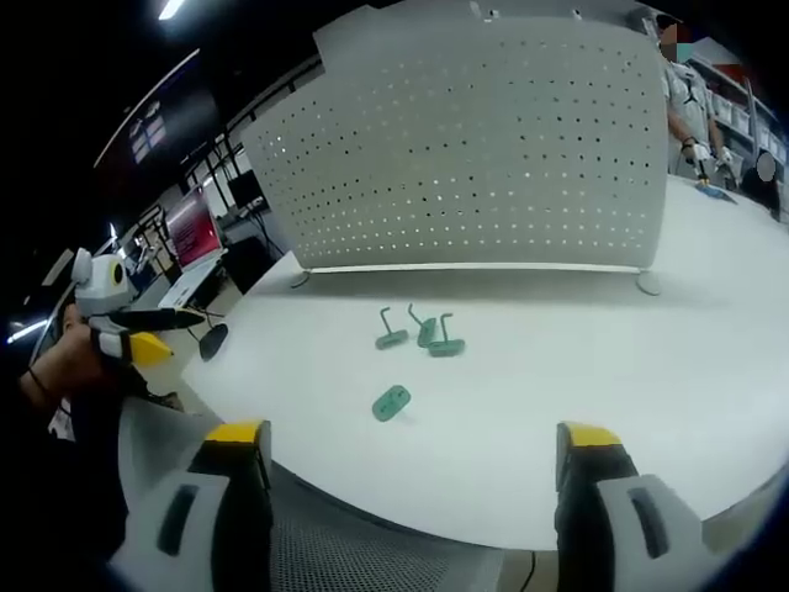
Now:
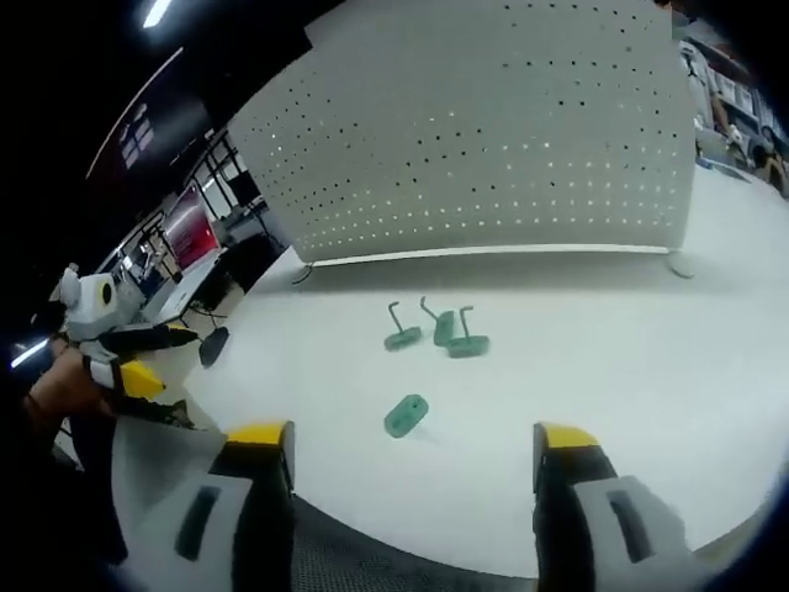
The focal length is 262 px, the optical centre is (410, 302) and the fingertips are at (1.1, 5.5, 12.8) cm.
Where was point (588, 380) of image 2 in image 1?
[553, 380]
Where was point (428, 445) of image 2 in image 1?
[410, 429]
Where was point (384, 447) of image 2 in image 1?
[370, 429]
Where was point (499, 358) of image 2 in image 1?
[476, 358]
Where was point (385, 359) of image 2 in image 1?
[372, 356]
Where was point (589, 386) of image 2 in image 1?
[554, 385]
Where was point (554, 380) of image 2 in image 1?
[521, 378]
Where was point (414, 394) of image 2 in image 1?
[398, 385]
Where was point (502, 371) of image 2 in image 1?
[478, 370]
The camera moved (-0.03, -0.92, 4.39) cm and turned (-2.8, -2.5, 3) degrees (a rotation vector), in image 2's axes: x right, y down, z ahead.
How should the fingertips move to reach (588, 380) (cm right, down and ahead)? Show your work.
In image 1: (553, 380)
Lens distortion: too large to triangulate
Estimated depth ~ 18.7 cm
Right of the camera ~ 16.0 cm
Down from the camera ~ 7.0 cm
From the fingertips = (right, down, depth) - fingertips = (16.0, 7.0, 18.7) - (1.1, 5.5, 12.8) = (14.9, 1.5, 5.9) cm
Between the fingers? no
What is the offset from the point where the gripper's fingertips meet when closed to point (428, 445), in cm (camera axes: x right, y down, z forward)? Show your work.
In image 1: (410, 429)
Lens distortion: too large to triangulate
Estimated depth ~ 20.1 cm
Right of the camera ~ 1.6 cm
Down from the camera ~ 12.3 cm
From the fingertips = (right, down, depth) - fingertips = (1.6, 12.3, 20.1) - (1.1, 5.5, 12.8) = (0.5, 6.8, 7.3) cm
Between the fingers? no
